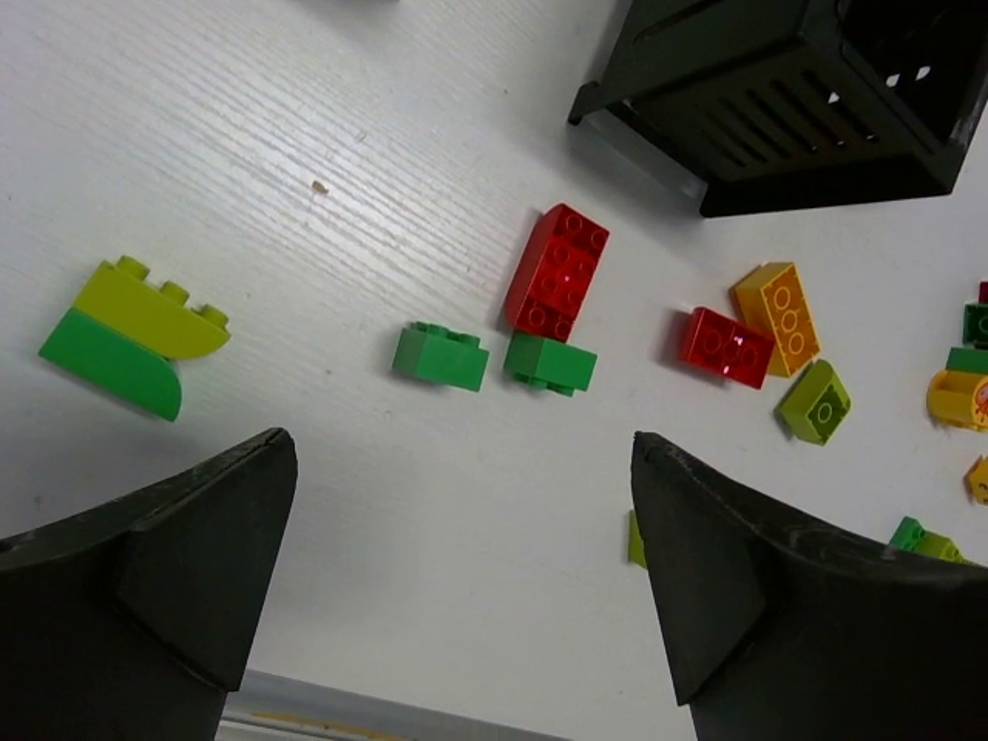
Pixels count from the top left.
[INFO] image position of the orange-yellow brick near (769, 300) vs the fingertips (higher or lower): higher
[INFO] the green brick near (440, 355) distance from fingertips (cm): 11.4
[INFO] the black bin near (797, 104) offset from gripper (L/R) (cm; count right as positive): 12.8
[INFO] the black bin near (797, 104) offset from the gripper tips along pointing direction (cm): 15.1
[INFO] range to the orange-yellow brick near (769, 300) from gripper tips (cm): 27.8
